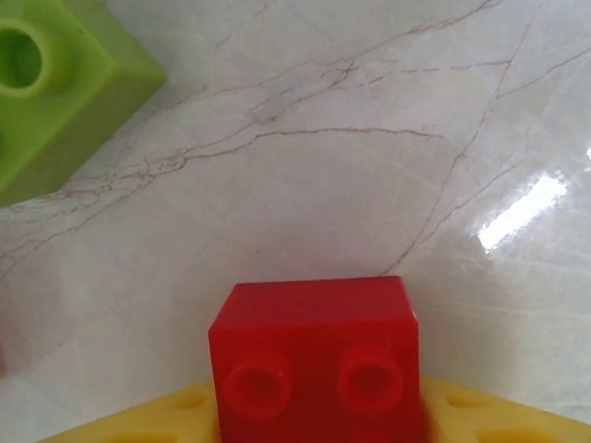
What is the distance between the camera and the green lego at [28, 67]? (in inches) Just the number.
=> 2.6
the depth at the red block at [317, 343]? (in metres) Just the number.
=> 0.071
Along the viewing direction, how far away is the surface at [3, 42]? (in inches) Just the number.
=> 2.5
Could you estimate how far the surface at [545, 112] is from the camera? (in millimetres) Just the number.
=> 76
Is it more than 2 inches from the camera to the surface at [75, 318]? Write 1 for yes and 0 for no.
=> 1
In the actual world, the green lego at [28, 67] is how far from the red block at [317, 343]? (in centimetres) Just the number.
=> 5.6
